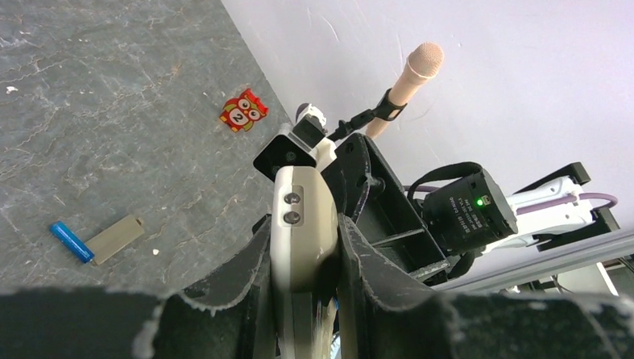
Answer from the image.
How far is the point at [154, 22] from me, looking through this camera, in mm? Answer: 533 millimetres
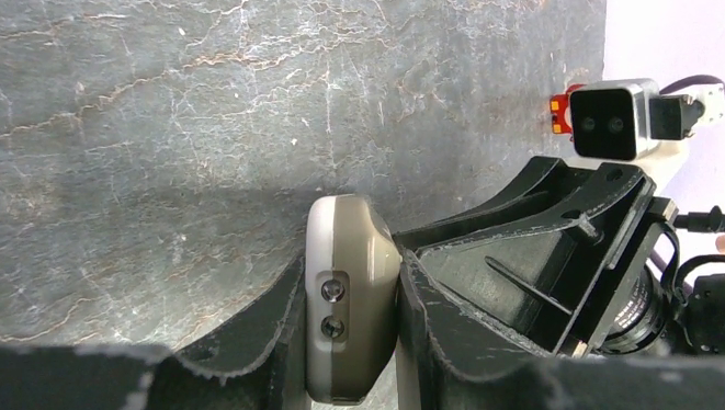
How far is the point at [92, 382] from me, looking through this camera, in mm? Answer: 33 millimetres
